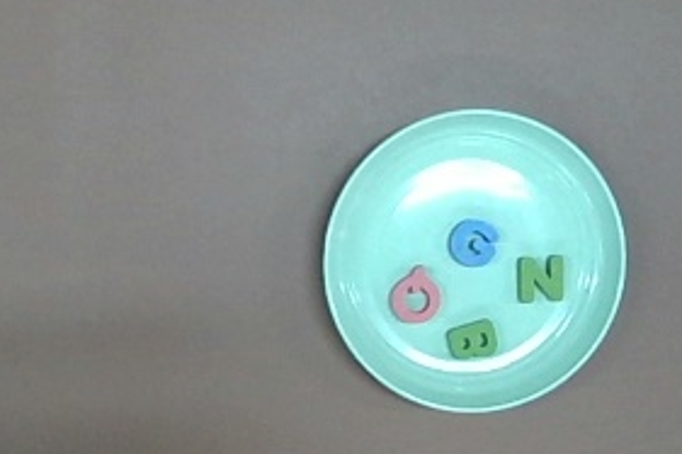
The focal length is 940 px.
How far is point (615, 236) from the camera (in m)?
0.614
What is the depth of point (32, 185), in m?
0.624
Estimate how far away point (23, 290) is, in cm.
63.1
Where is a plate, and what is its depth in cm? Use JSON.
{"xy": [474, 263], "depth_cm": 62.8}
